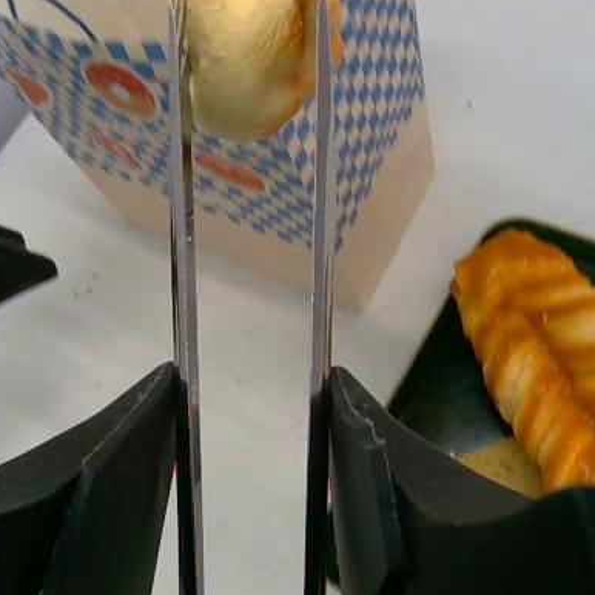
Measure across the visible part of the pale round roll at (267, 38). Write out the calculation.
Physical span ≈ 3.0 cm
Edge pixels: (187, 38), (315, 38)
Span in the image = 315 - 187 = 128 px
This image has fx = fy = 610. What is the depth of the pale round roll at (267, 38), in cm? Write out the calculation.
Depth = focal length * physical span / span in the image = 610 * 3.0 / 128 = 14.3 cm
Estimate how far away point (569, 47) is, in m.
0.549
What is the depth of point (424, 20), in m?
0.615
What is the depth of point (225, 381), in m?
0.527
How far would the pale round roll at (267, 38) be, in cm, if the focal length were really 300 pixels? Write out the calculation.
Depth = focal length * physical span / span in the image = 300 * 3.0 / 128 = 7.0 cm
